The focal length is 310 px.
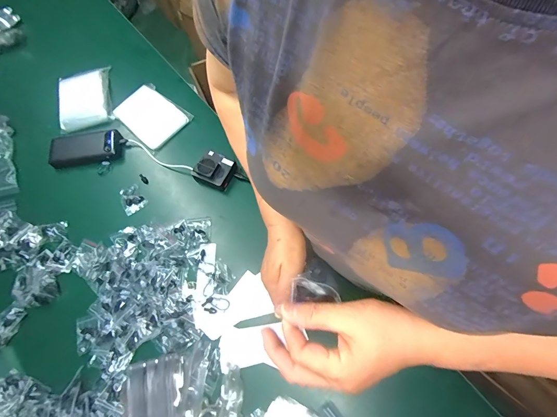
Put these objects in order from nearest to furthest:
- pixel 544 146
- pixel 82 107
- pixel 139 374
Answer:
pixel 544 146
pixel 139 374
pixel 82 107

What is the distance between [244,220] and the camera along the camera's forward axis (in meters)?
0.654

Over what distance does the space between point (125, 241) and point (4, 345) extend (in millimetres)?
290

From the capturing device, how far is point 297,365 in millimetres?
282

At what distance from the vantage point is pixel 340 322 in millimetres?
268

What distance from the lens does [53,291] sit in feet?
1.992

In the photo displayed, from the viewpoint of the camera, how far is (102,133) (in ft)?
2.423

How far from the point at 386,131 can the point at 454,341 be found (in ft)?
0.652

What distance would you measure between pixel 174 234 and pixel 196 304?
150 millimetres

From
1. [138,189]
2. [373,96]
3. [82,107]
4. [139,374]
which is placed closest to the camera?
[373,96]

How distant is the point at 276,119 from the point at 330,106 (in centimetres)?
4.4

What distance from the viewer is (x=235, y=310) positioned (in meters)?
0.583

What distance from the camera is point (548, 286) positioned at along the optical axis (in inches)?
6.18

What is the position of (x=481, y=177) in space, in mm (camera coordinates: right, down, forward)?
(96, -15, 146)

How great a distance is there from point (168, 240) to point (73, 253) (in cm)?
20.5

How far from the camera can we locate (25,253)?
0.637 metres

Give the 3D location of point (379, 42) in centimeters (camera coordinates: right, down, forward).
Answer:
(4.6, -7.5, 13.9)

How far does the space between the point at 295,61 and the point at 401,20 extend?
6.4 centimetres

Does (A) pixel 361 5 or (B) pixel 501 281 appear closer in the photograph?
(A) pixel 361 5

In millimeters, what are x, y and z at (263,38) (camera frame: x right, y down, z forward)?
(-9, -101, 182)

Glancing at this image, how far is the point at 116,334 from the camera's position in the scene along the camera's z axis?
0.563 meters

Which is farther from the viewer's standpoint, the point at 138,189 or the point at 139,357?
the point at 138,189

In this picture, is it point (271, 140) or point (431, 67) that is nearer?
point (431, 67)
